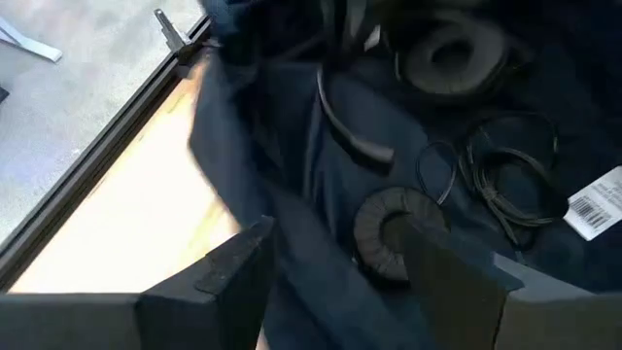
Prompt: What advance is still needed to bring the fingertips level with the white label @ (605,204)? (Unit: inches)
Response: 4.7in

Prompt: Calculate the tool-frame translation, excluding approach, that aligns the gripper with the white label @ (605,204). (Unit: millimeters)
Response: Right 210mm and down 44mm

